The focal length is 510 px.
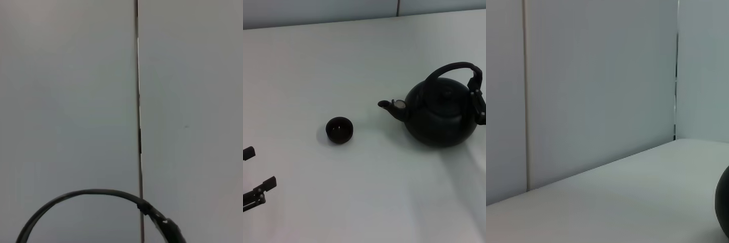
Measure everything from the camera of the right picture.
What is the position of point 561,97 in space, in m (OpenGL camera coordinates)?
(-0.063, 0.033, -0.709)

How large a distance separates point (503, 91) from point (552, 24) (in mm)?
118

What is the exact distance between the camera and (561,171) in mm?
727

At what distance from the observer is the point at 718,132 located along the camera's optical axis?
968 millimetres

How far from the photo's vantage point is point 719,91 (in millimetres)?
951

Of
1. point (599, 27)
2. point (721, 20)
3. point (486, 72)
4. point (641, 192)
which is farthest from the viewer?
point (721, 20)

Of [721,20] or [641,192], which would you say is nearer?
[641,192]

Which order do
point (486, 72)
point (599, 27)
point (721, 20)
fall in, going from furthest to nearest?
1. point (721, 20)
2. point (599, 27)
3. point (486, 72)

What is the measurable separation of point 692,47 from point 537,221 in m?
0.526

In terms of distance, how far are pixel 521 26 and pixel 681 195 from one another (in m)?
0.289

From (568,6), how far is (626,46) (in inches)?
6.17

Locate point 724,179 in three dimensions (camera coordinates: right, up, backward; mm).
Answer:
(111, -56, -474)

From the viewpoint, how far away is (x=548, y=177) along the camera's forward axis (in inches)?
27.83

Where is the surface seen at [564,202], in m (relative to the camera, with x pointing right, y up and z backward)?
(-0.052, -0.099, -0.629)

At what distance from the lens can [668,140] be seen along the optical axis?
3.254ft

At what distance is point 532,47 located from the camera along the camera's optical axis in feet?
2.138

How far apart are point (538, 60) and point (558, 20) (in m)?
0.065

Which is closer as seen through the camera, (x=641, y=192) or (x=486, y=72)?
(x=486, y=72)

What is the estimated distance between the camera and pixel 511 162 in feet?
2.123

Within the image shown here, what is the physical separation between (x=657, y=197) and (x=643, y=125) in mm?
275

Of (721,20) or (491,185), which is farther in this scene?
(721,20)

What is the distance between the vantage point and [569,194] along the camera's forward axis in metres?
0.659

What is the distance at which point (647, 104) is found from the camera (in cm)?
90.7
